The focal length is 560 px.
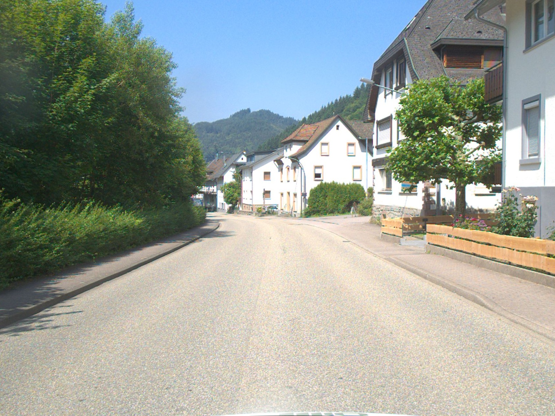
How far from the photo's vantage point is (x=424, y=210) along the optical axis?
27.0 m

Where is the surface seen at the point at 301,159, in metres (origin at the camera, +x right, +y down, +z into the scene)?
(2.87, -5.62, 67.62)

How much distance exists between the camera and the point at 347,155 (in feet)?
226

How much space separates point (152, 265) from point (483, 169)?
1446 cm

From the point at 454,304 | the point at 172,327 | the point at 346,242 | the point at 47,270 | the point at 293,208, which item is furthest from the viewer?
the point at 293,208

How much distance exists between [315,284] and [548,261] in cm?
435

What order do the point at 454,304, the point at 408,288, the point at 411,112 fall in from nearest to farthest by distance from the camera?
the point at 454,304, the point at 408,288, the point at 411,112

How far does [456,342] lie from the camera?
6461mm

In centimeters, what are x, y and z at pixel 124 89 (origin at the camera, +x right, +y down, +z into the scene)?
(-639, -475, 2362)

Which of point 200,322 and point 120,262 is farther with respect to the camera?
point 120,262

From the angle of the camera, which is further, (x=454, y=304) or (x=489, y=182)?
(x=489, y=182)

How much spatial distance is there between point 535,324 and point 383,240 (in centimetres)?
1611

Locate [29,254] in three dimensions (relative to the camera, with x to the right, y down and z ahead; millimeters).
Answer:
(-4926, 877, 11298)

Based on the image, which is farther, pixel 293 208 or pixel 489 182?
pixel 293 208

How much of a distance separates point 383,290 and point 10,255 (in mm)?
6896

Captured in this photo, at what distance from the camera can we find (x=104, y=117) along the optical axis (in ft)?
76.3

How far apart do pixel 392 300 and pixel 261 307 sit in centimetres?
230

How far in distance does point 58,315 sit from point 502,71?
15.0 meters

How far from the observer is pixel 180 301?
936 cm

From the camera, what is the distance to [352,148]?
69.2 meters

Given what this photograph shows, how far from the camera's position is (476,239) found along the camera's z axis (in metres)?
13.5

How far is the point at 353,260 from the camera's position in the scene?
646 inches

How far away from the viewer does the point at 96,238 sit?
16.2m
